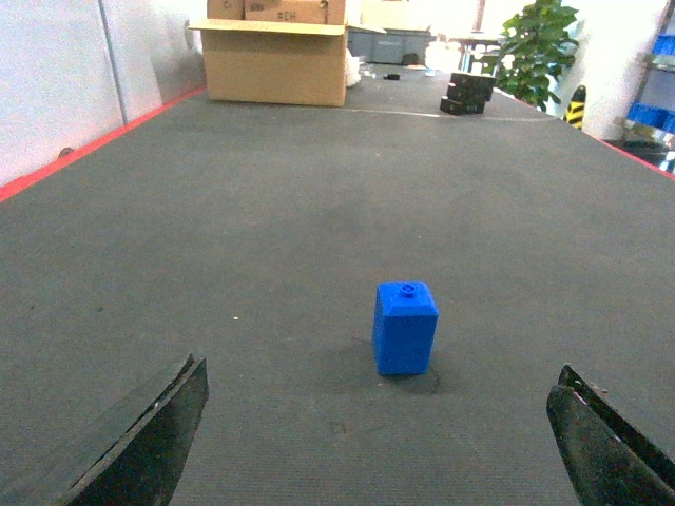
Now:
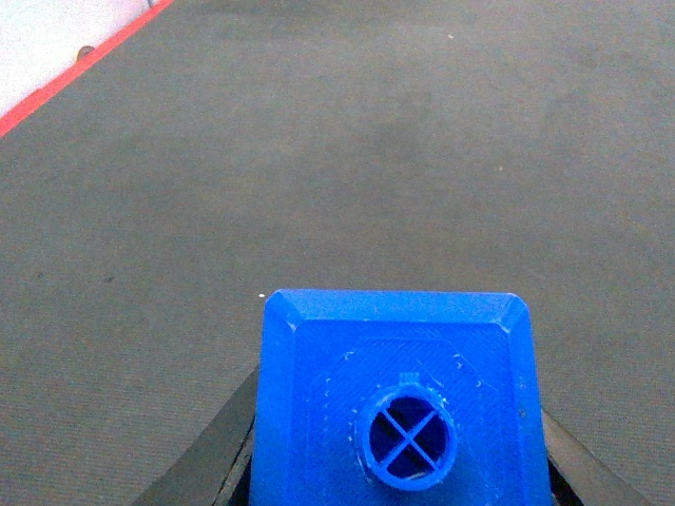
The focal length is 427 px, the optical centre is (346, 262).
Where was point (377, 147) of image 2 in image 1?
[323, 222]
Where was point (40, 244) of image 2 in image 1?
[31, 285]
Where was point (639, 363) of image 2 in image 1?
[524, 352]
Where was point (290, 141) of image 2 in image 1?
[253, 218]
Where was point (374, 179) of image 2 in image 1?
[323, 243]
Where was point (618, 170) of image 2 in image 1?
[504, 239]
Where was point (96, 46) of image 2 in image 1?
[76, 149]
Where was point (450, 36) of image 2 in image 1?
[377, 154]
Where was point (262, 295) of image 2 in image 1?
[236, 318]
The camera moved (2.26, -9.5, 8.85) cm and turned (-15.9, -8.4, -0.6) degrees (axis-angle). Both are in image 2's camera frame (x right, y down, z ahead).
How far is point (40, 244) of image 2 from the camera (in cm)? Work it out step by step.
Match in image 1: (31, 285)
Lens distortion: small
Corrected for the turn = (31, 285) rotated by (15.9, 8.4, 0.6) degrees = (113, 165)
Disparity in y = 165 − 244 = -79 px
Pixels from centre = 165 − 262 = -97 px
Depth = (focal length × move down − pixels from centre × move ahead) ÷ disparity = (427 × (-9.5) − (-97) × 8.85) ÷ (-79) = (-4056.5 − (-858.45)) ÷ (-79) = -3198.05 ÷ (-79) = 40.5 cm
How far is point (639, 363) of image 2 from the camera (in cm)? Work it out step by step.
Match in image 1: (524, 352)
Lens distortion: small
Corrected for the turn = (524, 352) rotated by (15.9, 8.4, 0.6) degrees = (598, 236)
Disparity in y = 236 − 363 = -127 px
Pixels from centre = 236 − 262 = -26 px
Depth = (focal length × move down − pixels from centre × move ahead) ÷ disparity = (427 × (-9.5) − (-26) × 8.85) ÷ (-127) = (-4056.5 − (-230.1)) ÷ (-127) = -3826.4 ÷ (-127) = 30.1 cm
